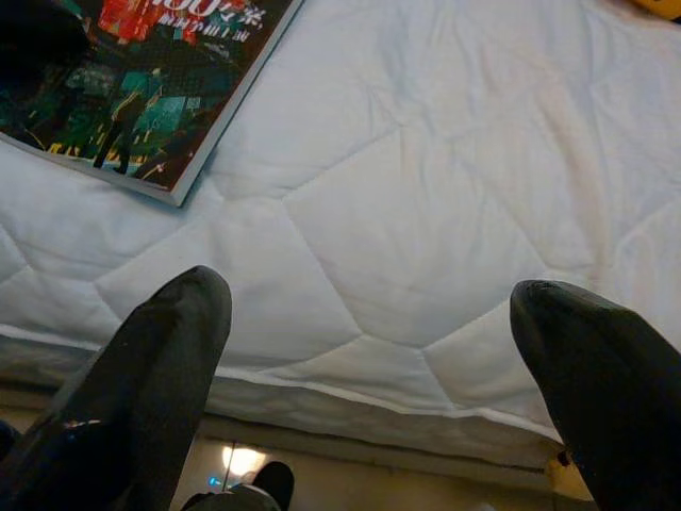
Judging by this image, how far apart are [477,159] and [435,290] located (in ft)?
0.265

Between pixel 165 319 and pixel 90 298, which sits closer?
pixel 165 319

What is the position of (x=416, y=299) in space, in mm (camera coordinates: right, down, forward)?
(44, 26, 241)

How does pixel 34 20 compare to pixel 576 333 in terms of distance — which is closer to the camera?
pixel 576 333

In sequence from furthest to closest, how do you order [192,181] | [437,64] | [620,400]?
[437,64], [192,181], [620,400]

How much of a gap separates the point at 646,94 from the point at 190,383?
333 millimetres

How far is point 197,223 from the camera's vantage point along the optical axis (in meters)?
0.235

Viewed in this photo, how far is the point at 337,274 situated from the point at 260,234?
4.8cm

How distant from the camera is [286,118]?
0.249 m

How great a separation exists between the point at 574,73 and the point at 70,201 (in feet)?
1.045

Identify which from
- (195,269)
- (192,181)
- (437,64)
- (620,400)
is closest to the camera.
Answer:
(620,400)

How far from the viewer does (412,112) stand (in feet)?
0.846

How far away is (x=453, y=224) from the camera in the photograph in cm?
24.0

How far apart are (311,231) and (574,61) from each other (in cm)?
21.7

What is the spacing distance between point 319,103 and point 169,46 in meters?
0.096

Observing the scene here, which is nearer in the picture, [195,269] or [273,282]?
[195,269]

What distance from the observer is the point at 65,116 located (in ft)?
0.774

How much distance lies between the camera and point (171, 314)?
73 mm

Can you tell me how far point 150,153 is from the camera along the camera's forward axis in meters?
0.234

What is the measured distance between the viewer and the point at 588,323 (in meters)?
0.074

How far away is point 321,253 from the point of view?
0.237 metres

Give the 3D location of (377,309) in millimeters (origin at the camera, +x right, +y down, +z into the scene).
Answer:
(22, 32, 243)

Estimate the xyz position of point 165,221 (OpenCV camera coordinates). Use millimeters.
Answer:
(-94, -17, 234)
